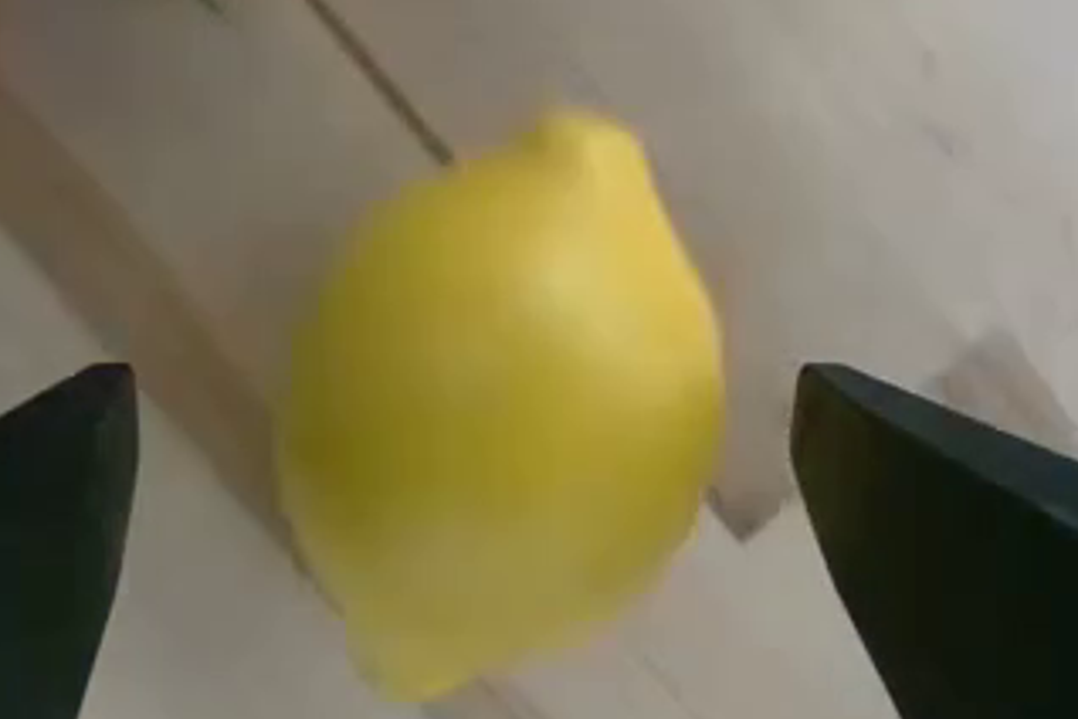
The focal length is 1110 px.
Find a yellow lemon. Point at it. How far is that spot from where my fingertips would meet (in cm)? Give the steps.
Where the fingertips would meet: pixel (504, 413), depth: about 10.9 cm
Yellow lemon: pixel (503, 418), depth: about 10.7 cm
Ahead = object depth - fingertip depth = 10.7 - 10.9 = -0.2 cm
Right of the fingertips: about 0.0 cm
Down from the fingertips: about 0.0 cm
Straight-line distance = sqrt(ahead^2 + right^2 + down^2) = sqrt((-0.2)^2 + 0.0^2 + 0.0^2) = 0.2 cm
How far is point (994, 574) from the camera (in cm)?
7.9
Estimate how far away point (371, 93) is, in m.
0.130
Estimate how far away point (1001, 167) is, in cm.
13.8
